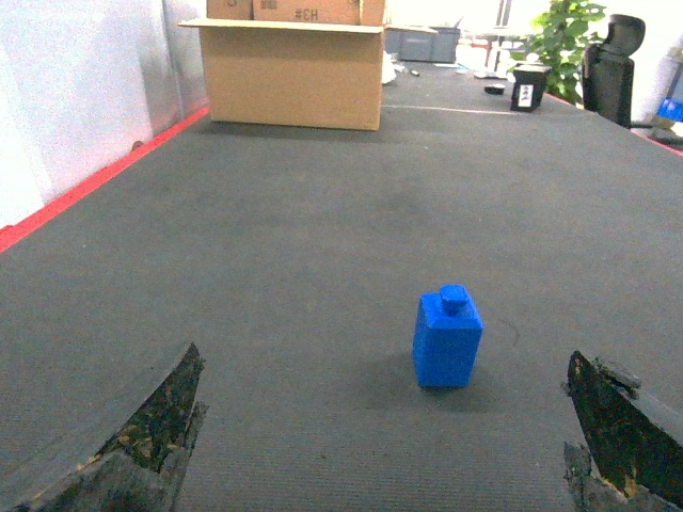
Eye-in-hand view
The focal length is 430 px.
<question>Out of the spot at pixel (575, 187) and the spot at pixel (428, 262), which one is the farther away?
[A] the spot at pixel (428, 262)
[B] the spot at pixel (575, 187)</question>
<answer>B</answer>
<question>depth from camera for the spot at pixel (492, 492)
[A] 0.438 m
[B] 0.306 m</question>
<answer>B</answer>
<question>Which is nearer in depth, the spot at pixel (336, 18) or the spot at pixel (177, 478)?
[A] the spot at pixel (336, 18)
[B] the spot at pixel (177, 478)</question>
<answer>B</answer>
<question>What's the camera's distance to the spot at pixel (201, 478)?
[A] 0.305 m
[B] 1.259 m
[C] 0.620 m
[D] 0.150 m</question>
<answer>A</answer>
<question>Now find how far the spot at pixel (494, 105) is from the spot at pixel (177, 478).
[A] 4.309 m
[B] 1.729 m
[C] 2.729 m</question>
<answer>B</answer>
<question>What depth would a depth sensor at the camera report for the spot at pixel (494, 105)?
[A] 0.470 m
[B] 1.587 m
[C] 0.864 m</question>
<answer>B</answer>
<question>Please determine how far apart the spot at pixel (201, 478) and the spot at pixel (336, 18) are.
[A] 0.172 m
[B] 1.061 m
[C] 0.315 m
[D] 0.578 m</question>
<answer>B</answer>
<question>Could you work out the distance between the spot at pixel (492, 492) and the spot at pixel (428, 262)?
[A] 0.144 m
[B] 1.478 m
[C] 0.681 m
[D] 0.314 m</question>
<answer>D</answer>
